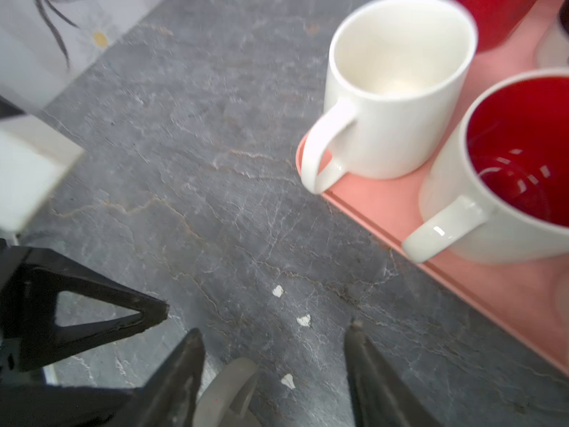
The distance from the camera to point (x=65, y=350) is 5 inches.
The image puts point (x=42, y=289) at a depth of 5 inches.
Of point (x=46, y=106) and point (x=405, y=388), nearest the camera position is point (x=405, y=388).
